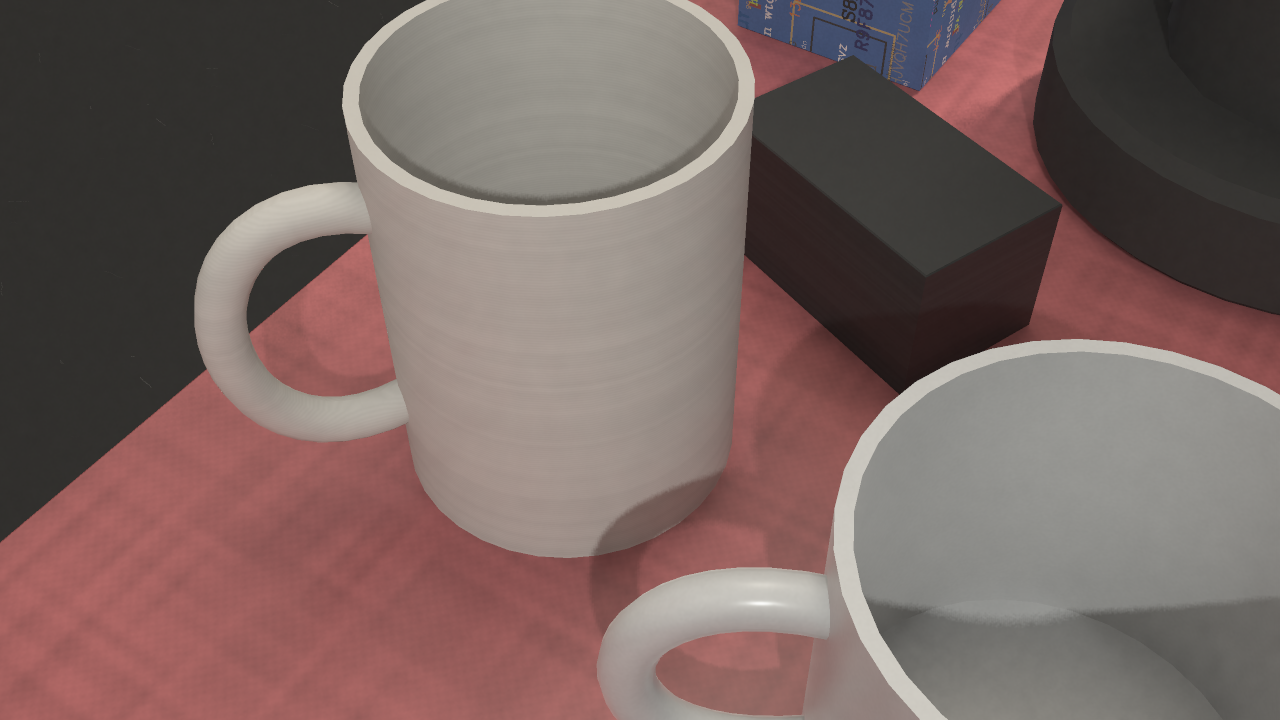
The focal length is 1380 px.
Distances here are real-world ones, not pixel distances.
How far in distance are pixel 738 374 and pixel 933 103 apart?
128 millimetres

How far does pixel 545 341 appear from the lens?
9.99 inches

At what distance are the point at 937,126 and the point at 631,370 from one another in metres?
0.124

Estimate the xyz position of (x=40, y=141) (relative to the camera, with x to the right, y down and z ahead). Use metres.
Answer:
(-0.822, -0.299, 1.894)

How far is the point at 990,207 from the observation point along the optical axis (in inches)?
12.66

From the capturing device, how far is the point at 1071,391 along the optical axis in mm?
243

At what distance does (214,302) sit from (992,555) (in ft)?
0.526

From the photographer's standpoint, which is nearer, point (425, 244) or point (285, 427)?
point (425, 244)

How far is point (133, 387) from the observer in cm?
158.0

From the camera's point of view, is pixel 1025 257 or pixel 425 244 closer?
pixel 425 244

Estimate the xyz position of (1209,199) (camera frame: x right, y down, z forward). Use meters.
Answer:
(0.139, -0.039, 0.337)

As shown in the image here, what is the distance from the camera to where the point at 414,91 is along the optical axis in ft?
0.929

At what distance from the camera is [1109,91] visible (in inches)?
14.23

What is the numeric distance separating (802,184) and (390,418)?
11.3 cm

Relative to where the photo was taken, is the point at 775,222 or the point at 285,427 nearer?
the point at 285,427

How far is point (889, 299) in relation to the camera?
0.321 m

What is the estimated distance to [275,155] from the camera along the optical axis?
1.869 meters
